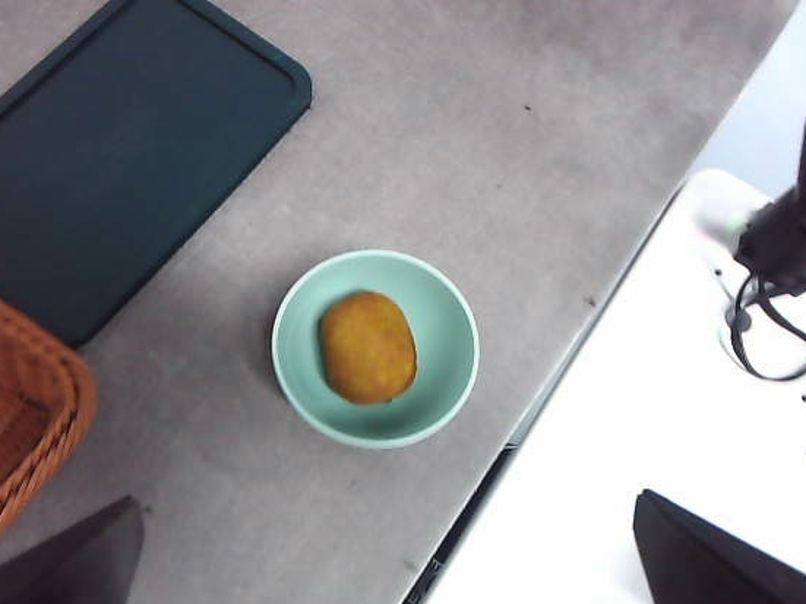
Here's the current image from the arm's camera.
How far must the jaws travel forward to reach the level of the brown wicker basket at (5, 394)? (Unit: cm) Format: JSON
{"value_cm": 25.7}
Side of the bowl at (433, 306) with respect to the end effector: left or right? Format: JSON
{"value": "right"}
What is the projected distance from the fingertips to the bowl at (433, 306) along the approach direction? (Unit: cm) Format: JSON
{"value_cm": 29.4}
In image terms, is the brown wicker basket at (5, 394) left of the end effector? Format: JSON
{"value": true}
